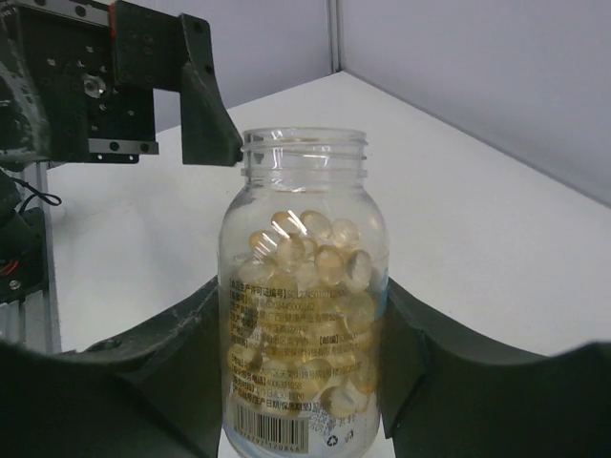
Measured from the camera, point (x=270, y=232) is 9 cm away.
The estimated depth of point (x=347, y=137) from the camera is 10 cm.
In this image, point (x=596, y=154) is behind point (x=97, y=427) by roughly 47 cm.
The distance separating point (x=270, y=232) and point (x=115, y=128) is roughly 21 cm.
Depth-wise, of point (x=115, y=128) and point (x=41, y=122), the nearer is point (x=41, y=122).
Point (x=10, y=281) has a depth from the camera of 50 cm.
Point (x=10, y=281) and point (x=596, y=154) sit about 84 cm from each other.
